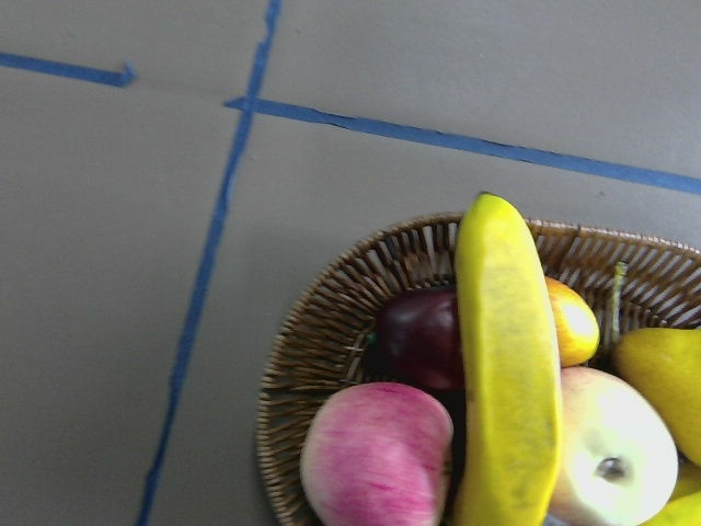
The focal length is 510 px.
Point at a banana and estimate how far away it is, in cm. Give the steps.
Pixel: (505, 312)
Opposite edges: (463, 359), (558, 361)
Span in the image = √((558 − 463)² + (361 − 359)²) = 95 px
True span ≈ 4.2 cm
Depth = focal length × true span / span in the image = 510 × 4.2 / 95 = 22.5 cm
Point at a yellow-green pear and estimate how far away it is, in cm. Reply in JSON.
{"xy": [655, 358], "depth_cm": 27.1}
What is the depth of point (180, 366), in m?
0.337
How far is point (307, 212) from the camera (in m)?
0.341
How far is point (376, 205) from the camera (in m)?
0.338
